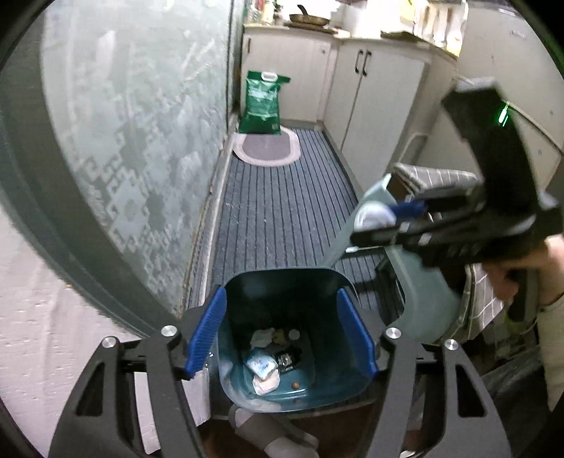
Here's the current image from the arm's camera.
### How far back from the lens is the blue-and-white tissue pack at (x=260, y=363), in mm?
452

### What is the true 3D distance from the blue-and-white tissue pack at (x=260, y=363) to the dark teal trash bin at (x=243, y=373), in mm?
57

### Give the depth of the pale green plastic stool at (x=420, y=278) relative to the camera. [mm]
226

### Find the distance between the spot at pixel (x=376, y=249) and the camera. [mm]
570

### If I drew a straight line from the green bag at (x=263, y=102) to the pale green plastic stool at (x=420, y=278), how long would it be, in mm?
1275

